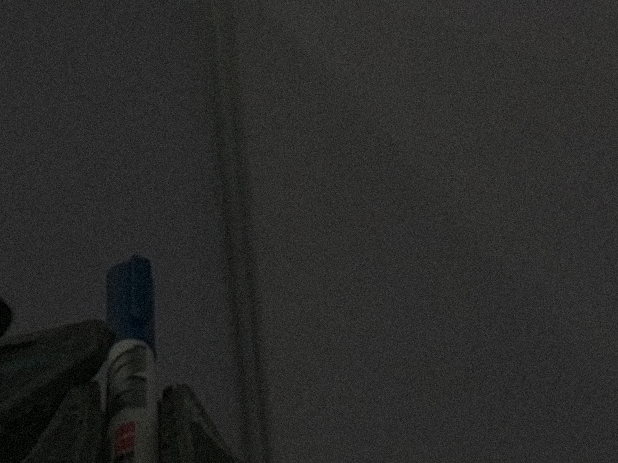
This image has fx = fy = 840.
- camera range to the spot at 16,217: 79cm
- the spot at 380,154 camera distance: 89cm
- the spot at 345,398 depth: 92cm
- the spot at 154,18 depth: 95cm
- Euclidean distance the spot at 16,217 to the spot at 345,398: 40cm
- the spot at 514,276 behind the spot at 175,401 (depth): 68cm
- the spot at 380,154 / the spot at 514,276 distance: 18cm
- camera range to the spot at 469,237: 83cm
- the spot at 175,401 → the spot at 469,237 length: 72cm
